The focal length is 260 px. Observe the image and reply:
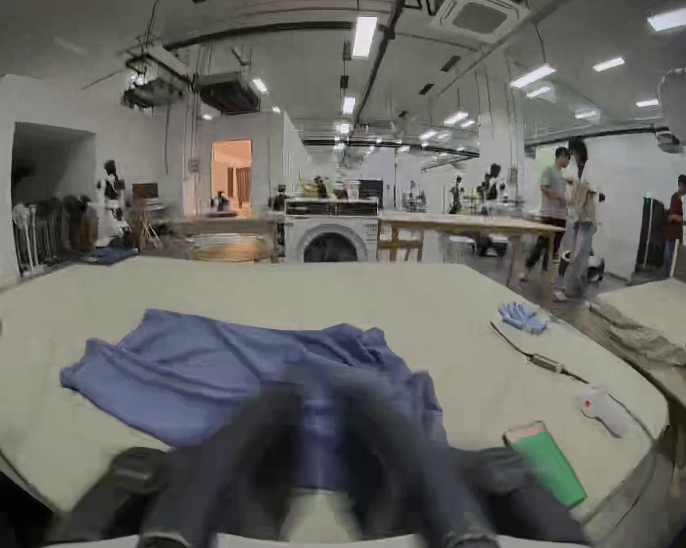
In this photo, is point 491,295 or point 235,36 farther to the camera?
point 235,36

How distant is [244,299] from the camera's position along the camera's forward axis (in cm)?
72.6

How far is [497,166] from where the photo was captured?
3.603m

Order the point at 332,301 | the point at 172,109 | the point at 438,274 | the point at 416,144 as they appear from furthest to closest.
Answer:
the point at 416,144, the point at 172,109, the point at 438,274, the point at 332,301

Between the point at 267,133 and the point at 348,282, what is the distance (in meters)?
6.161

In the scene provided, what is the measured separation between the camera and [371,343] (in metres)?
0.485

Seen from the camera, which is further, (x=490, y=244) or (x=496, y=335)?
(x=490, y=244)

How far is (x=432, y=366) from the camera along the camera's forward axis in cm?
45.7

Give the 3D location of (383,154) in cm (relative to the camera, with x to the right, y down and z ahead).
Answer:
(135.5, -378.1, 761.4)

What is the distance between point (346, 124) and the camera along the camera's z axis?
7300mm

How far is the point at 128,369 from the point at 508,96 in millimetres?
8011

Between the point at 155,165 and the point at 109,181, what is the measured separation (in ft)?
9.149

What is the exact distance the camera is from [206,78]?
12.381 ft

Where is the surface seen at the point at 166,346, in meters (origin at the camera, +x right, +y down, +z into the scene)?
(-0.349, 0.155, 0.428)

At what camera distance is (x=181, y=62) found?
2.790m

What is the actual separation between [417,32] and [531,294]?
20.441 ft

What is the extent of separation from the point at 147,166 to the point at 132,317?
6.110 m

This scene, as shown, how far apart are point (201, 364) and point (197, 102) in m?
7.193

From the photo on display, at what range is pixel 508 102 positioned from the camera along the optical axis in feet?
15.823

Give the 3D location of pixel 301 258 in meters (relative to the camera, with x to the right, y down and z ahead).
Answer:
(-0.265, -0.095, 1.638)

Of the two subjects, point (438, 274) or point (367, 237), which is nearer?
point (438, 274)

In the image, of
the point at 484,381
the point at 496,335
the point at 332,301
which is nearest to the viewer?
the point at 484,381

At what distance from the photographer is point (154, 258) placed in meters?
1.112
